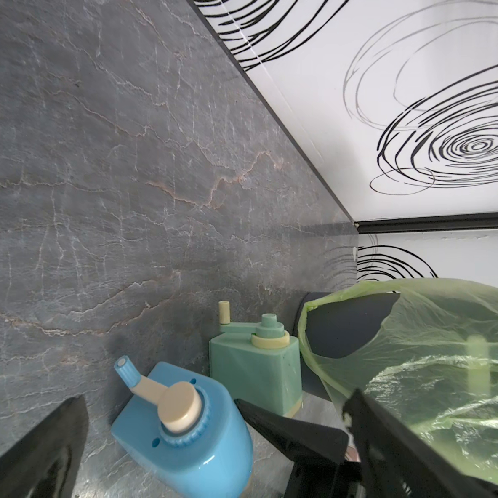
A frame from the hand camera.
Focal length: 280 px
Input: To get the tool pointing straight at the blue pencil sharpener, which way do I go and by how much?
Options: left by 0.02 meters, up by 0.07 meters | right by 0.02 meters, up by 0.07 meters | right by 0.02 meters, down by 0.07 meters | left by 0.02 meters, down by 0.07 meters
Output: left by 0.02 meters, down by 0.07 meters
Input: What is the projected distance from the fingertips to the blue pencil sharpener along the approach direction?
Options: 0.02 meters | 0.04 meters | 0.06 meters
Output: 0.04 meters
